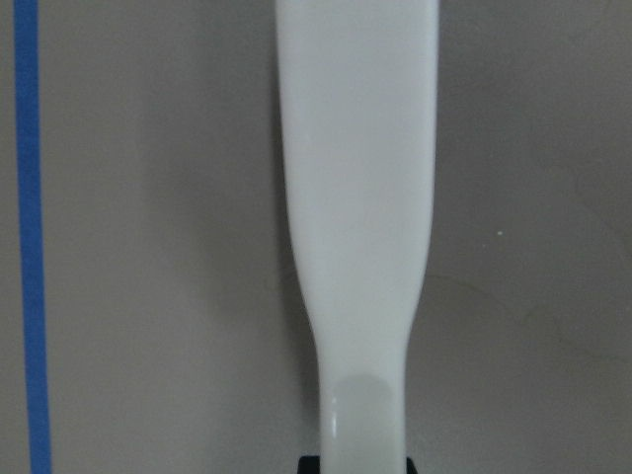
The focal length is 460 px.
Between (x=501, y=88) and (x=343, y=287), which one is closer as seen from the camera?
(x=343, y=287)

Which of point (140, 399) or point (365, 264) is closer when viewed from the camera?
point (365, 264)

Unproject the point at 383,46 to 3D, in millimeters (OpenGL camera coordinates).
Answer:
(16, 45, -109)

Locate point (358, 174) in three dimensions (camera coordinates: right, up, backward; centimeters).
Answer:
(1.0, 1.5, -11.4)

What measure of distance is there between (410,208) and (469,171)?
8.1 centimetres

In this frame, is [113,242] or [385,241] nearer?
[385,241]

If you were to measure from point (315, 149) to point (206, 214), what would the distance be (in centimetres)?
9.1

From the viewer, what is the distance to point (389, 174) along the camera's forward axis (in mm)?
114

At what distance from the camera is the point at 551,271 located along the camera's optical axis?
0.19 metres

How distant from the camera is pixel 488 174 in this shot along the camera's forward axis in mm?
186

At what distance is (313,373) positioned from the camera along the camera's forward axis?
20.0cm

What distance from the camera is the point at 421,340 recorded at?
0.20 metres

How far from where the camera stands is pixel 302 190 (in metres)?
0.12

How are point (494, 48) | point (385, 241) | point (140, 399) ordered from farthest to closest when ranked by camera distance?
point (140, 399) > point (494, 48) > point (385, 241)

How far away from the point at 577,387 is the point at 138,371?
0.19 metres

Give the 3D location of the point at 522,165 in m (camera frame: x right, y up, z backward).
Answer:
(0.083, 0.028, -0.185)

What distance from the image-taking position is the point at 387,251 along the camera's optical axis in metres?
0.12

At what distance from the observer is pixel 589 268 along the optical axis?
0.19m

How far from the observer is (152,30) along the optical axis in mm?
182

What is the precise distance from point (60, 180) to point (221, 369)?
0.347 feet

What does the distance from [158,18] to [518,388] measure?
0.21m

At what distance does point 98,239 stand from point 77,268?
16mm

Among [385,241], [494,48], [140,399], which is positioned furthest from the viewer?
[140,399]
